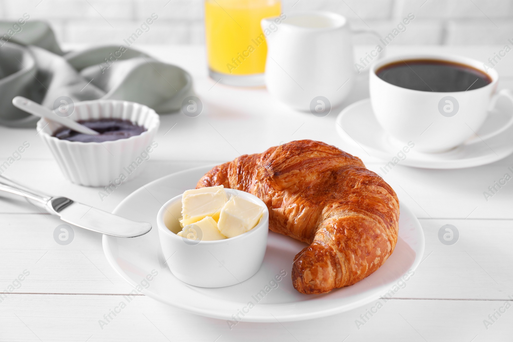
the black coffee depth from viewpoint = 22.6 inches.
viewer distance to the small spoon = 21.8 inches.
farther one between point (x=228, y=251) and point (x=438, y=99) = Point (x=438, y=99).
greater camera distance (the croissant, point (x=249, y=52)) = Point (x=249, y=52).
